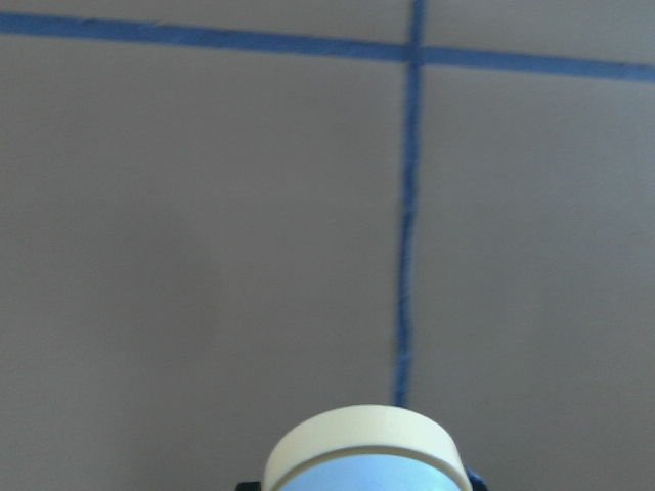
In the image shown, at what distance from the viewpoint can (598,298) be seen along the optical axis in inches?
12.29

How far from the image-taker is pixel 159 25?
0.798 feet

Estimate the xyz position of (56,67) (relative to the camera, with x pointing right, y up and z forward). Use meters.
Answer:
(-0.130, 0.087, 0.228)

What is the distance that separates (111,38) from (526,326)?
289mm

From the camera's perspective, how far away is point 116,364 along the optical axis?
9.53 inches

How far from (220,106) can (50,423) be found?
0.181 meters

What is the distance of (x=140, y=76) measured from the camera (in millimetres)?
236

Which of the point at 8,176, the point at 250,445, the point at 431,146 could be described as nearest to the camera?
the point at 8,176

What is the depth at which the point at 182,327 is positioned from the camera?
9.77 inches

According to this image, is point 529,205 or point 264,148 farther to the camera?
point 529,205

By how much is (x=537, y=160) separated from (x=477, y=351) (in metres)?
0.124

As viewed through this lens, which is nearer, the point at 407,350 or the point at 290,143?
the point at 290,143

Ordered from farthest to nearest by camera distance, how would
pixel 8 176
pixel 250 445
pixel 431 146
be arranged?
pixel 431 146 > pixel 250 445 > pixel 8 176

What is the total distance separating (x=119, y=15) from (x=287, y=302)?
17.0 cm

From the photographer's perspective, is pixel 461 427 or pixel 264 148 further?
pixel 461 427

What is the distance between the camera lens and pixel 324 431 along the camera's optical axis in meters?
0.128

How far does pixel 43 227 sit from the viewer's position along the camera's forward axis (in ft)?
0.760

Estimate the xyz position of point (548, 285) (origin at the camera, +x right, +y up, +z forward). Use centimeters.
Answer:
(14.0, -2.4, 30.4)

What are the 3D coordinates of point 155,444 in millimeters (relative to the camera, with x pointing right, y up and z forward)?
(-90, -102, 247)

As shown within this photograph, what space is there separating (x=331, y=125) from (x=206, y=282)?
0.108 meters

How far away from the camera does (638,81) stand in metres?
0.307

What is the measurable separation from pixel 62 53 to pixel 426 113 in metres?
0.192

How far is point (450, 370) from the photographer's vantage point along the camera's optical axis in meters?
0.293
